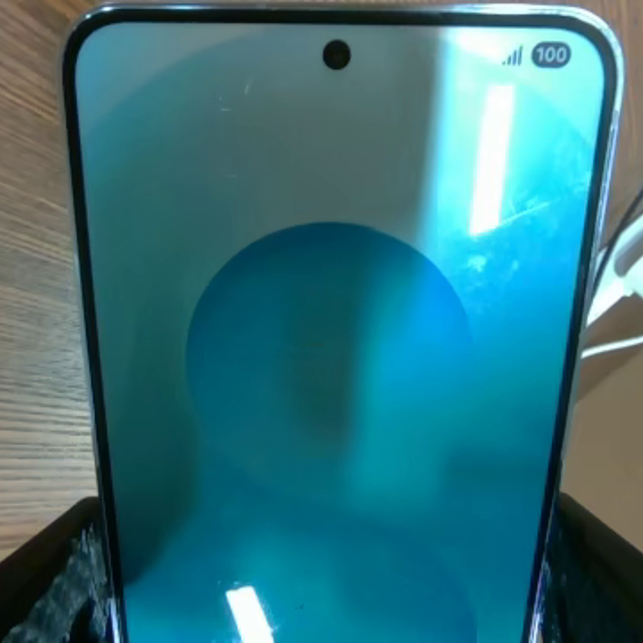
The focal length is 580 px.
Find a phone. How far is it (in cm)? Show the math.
Pixel: (342, 161)
Endpoints: (84, 325), (583, 325)
Apparent size = 583 - 84 = 499 px
True size: about 6.9 cm
Depth = focal length * true size / apparent size = 580 * 6.9 / 499 = 8.0 cm
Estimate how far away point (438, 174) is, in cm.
7.4
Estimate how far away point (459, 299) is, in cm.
7.8
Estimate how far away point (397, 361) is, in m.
0.081
